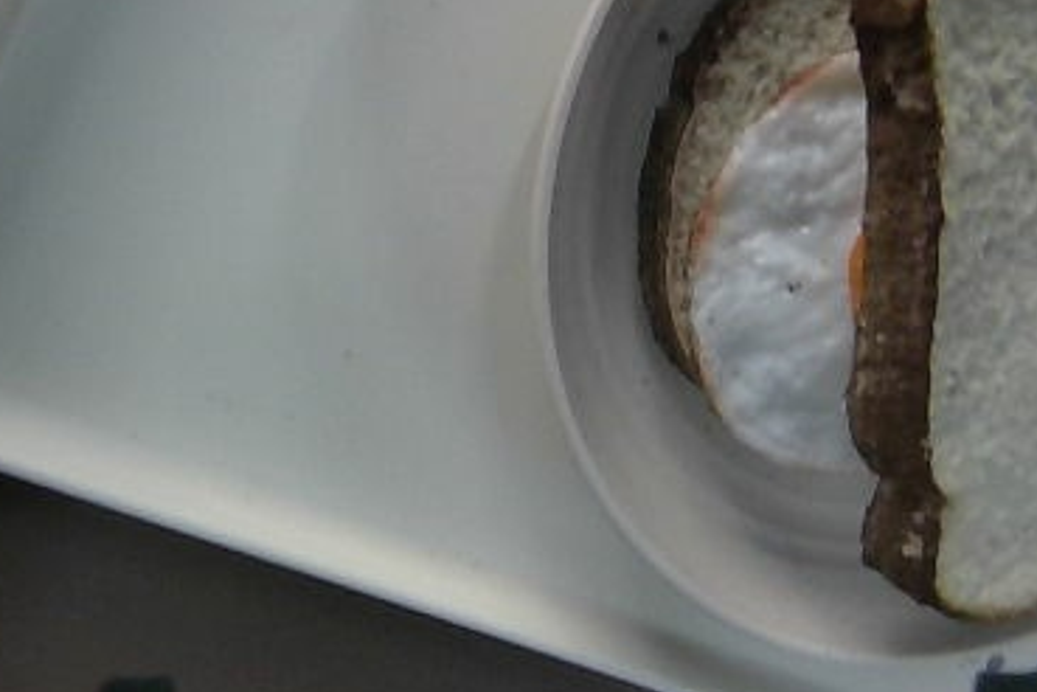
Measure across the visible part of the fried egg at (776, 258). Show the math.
Real size: about 7.3 cm
Endpoints: (774, 459), (778, 96)
Size in the image = sqrt((778 - 774)^2 + (459 - 96)^2) = 363 px
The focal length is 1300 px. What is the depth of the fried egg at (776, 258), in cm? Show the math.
Distance from the camera = focal length * real size / size in the image = 1300 * 7.3 / 363 = 26.1 cm
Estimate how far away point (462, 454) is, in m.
0.264
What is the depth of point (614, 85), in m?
0.248
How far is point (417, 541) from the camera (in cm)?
26.6
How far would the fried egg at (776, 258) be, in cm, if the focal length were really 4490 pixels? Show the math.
Distance from the camera = focal length * real size / size in the image = 4490 * 7.3 / 363 = 90.3 cm
